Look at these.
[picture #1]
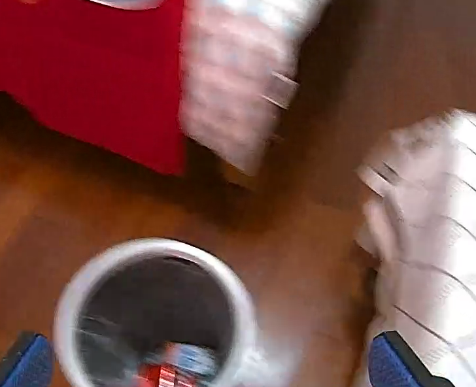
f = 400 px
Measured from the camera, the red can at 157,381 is 623 millimetres away.
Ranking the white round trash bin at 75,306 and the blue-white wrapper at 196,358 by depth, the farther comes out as the blue-white wrapper.
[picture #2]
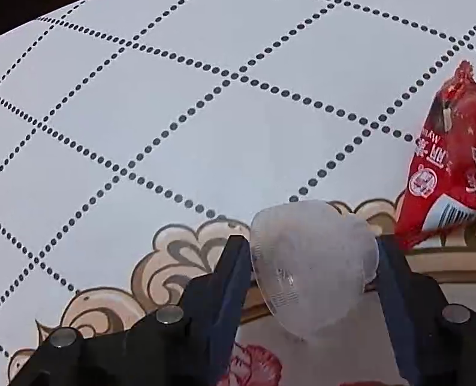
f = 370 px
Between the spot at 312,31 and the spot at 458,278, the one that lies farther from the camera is the spot at 312,31.
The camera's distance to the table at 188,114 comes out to 154 millimetres.
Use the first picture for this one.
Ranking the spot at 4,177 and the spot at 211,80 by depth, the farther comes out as the spot at 4,177.
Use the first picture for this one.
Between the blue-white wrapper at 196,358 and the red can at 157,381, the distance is 80 millimetres.
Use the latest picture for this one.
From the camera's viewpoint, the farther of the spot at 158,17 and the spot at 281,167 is the spot at 158,17.
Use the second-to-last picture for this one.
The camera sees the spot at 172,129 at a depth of 791 millimetres.
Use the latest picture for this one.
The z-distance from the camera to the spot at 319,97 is 144 millimetres.
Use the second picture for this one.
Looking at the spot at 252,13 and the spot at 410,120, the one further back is the spot at 252,13.
